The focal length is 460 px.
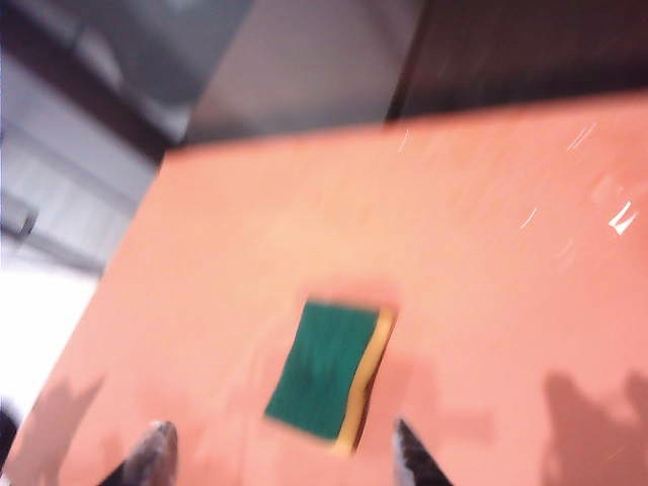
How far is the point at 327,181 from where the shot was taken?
48.5cm

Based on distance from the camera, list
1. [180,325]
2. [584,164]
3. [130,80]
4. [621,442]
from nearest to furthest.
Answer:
[621,442]
[584,164]
[180,325]
[130,80]

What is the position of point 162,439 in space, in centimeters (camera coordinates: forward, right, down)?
(9.1, -3.3, 3.9)

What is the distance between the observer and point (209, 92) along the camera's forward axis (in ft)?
2.410

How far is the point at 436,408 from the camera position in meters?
0.315

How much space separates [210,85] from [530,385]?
0.651m

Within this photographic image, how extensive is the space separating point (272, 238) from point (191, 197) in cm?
17.7

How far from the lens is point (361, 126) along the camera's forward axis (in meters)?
0.512

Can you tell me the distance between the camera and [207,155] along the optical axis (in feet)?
2.085

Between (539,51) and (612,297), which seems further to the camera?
(539,51)

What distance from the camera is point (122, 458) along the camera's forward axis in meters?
0.436

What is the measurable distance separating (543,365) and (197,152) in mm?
522

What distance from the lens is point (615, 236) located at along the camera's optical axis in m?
0.313

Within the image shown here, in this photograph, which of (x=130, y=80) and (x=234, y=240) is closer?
(x=234, y=240)

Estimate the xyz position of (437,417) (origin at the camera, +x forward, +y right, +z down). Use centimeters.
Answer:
(31.1, 7.3, 11.8)

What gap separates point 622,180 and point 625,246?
0.177 ft

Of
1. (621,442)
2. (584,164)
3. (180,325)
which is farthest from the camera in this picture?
(180,325)

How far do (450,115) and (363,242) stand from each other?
0.504 ft

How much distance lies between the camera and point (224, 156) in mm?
611

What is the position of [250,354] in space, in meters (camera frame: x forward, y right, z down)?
(0.420, -0.072, 0.103)

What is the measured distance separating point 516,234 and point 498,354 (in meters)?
0.094

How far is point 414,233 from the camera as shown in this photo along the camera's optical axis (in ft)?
1.301
